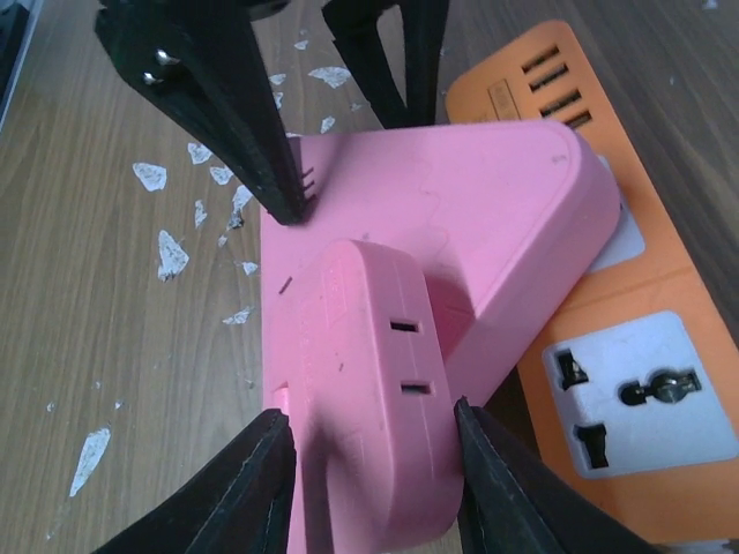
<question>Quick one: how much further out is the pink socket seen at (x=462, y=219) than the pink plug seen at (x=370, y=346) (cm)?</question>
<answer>About 2.8 cm</answer>
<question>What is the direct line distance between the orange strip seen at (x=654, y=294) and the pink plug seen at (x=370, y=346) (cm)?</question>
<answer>About 7.5 cm</answer>
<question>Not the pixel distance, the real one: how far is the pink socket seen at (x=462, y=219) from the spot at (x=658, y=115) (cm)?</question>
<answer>About 11.8 cm</answer>
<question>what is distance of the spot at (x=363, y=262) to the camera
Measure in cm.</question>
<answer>About 9.4 cm</answer>
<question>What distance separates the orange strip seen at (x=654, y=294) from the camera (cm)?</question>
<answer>About 11.1 cm</answer>
